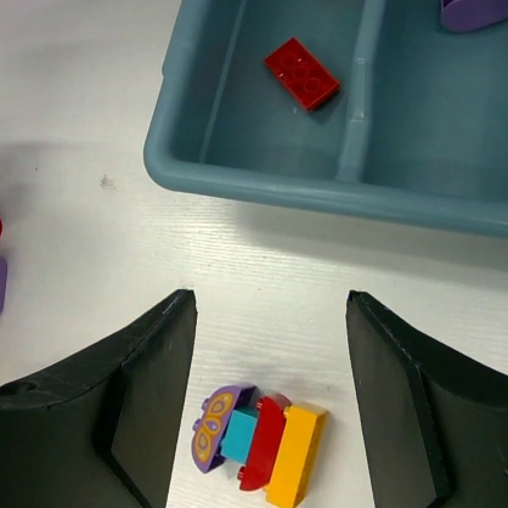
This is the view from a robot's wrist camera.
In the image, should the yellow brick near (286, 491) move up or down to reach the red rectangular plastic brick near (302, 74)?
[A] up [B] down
[A] up
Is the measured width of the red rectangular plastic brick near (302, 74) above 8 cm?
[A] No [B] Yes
[A] No
